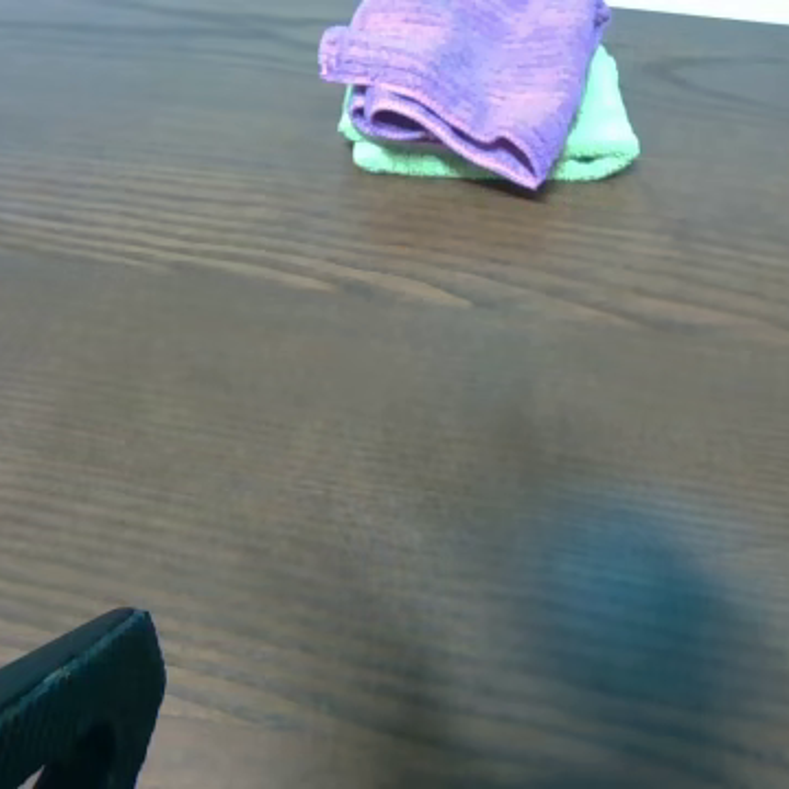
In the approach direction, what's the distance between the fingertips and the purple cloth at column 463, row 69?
0.318 metres
